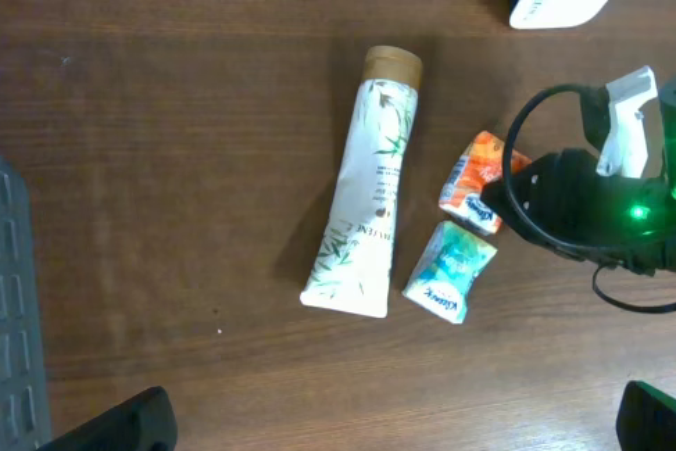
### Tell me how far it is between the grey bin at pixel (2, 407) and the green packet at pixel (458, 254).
Around 314 millimeters

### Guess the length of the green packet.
Around 73 millimeters

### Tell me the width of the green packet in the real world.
Around 48 millimeters

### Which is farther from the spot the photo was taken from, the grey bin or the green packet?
The green packet

